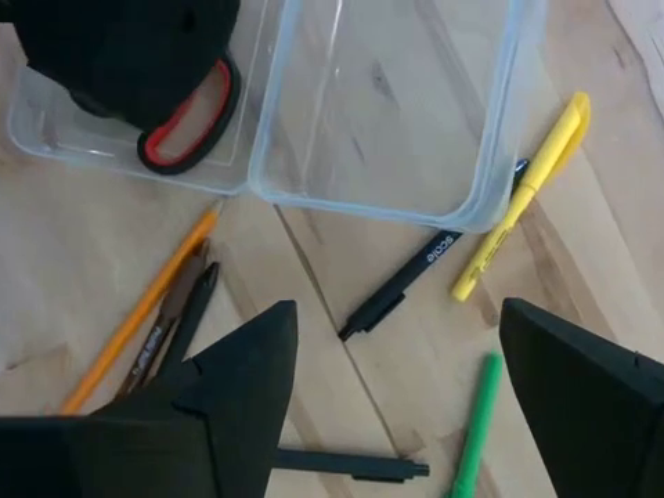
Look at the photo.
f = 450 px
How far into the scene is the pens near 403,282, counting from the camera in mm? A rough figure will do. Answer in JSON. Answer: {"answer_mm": 249}
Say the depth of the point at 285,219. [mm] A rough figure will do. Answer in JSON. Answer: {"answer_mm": 253}
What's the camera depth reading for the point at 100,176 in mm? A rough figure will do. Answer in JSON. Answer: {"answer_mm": 252}
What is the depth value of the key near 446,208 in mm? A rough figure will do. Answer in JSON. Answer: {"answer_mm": null}
